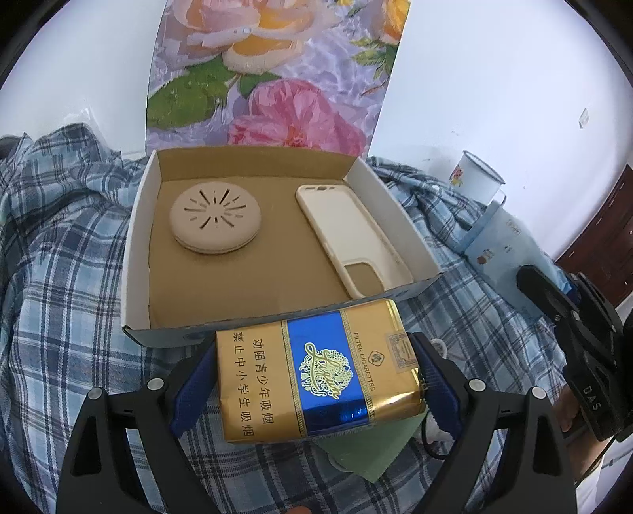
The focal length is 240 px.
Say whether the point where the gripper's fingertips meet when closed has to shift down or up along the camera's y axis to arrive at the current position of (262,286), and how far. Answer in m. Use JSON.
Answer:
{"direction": "up", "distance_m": 0.020}

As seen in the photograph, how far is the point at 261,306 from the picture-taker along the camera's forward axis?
0.550 ft

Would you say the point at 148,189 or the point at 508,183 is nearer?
the point at 148,189

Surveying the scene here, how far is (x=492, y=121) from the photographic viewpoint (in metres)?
0.369

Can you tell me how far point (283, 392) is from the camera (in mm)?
84

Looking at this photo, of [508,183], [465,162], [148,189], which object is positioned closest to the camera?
[148,189]

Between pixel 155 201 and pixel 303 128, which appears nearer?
pixel 155 201

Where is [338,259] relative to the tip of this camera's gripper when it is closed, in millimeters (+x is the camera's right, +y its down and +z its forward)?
(18, -40, 72)

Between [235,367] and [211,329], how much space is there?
0.117ft

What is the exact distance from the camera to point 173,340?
11.7 cm

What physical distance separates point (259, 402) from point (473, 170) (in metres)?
0.454

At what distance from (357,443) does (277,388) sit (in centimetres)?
6.9

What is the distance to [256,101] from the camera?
224 mm

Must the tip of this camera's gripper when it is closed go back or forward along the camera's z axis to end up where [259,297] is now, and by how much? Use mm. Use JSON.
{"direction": "forward", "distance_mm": 41}

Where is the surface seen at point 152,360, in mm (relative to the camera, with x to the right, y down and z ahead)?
(-106, 61, 122)

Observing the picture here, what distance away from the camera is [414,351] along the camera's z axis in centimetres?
9.7

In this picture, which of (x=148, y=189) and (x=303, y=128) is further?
(x=303, y=128)

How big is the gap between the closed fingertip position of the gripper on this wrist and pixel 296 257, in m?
0.085

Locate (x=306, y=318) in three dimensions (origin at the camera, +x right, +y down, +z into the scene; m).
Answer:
(-0.004, 0.022, 0.104)

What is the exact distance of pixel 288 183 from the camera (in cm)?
25.9

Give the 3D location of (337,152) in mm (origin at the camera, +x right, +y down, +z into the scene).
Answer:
(27, -149, 291)

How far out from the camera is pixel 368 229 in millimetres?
251

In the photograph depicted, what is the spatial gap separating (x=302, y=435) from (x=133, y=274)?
0.417 feet

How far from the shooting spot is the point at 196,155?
20.1cm

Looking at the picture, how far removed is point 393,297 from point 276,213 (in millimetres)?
130

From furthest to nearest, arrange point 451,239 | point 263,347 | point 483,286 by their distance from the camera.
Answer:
point 451,239, point 483,286, point 263,347

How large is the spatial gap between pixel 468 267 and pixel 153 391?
1.106ft
